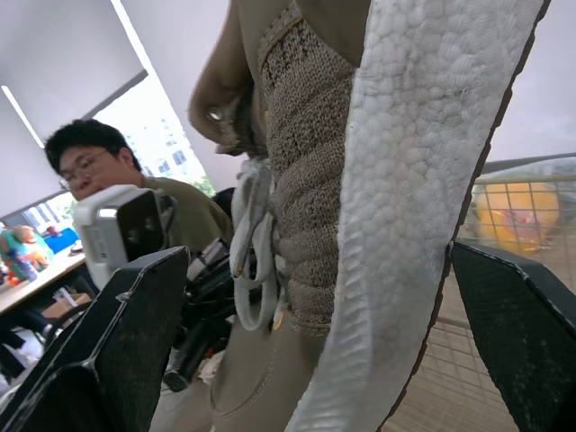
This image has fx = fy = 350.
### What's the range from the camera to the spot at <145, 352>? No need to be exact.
7 cm

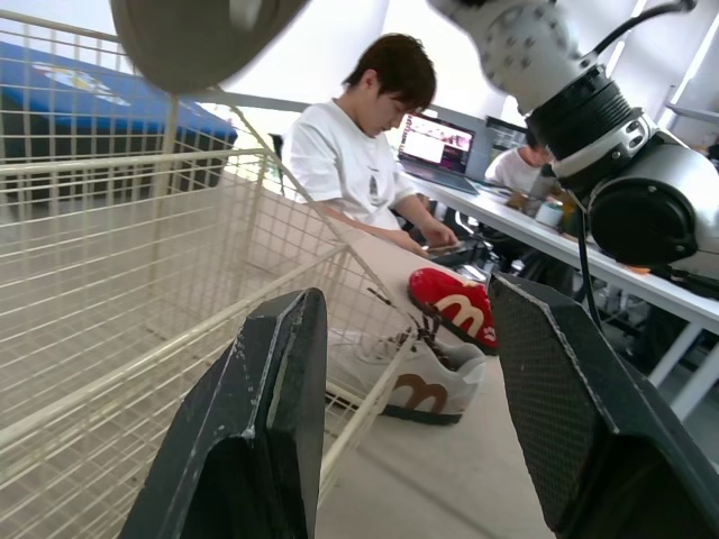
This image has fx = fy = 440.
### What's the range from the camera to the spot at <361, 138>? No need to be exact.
109 cm

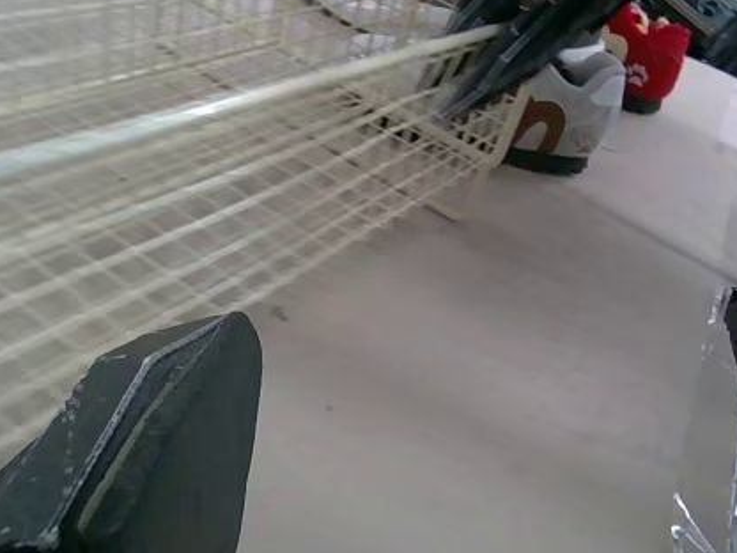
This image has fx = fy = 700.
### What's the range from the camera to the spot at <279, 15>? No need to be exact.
41 cm

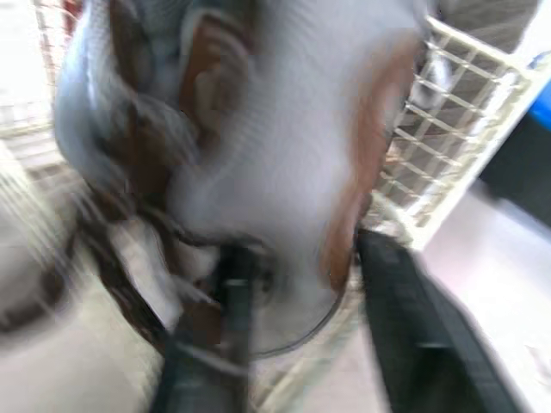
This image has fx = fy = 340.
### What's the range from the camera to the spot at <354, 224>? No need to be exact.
8 cm

